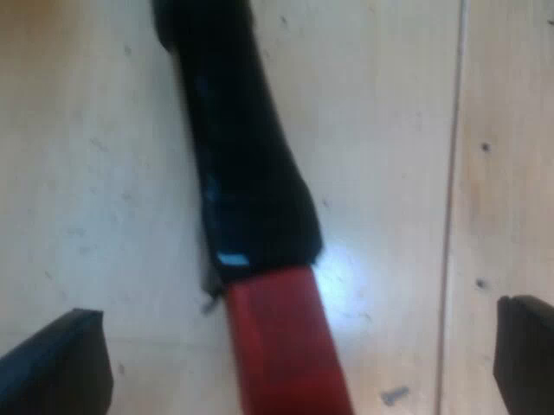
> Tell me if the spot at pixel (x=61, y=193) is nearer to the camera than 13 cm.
No.
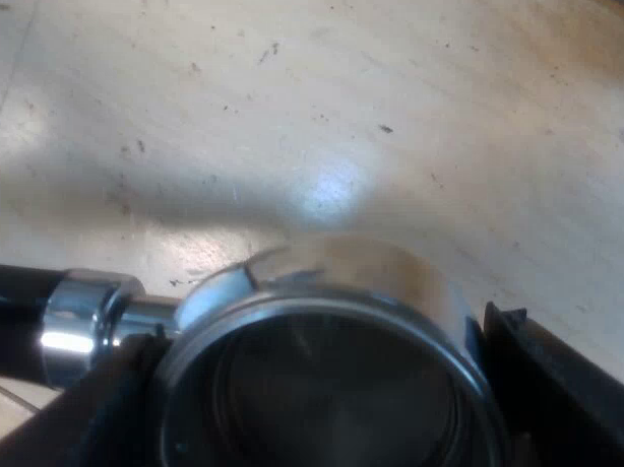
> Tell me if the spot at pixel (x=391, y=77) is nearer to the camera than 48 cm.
Yes.
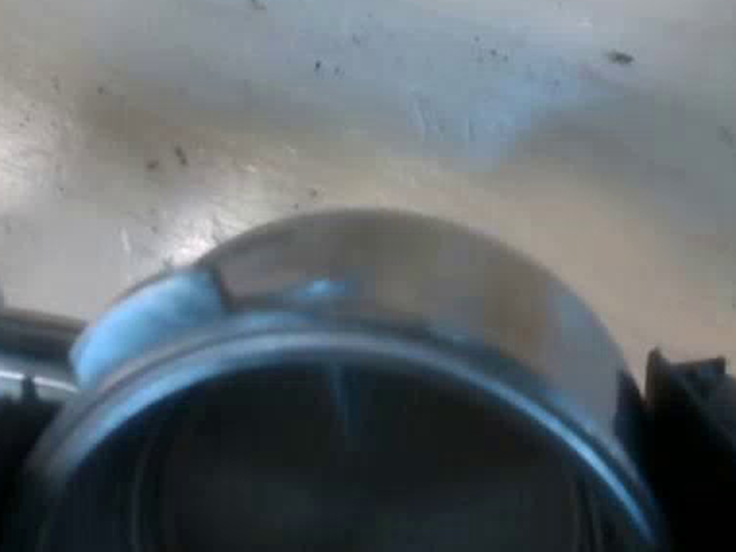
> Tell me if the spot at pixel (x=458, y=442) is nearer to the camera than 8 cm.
No.
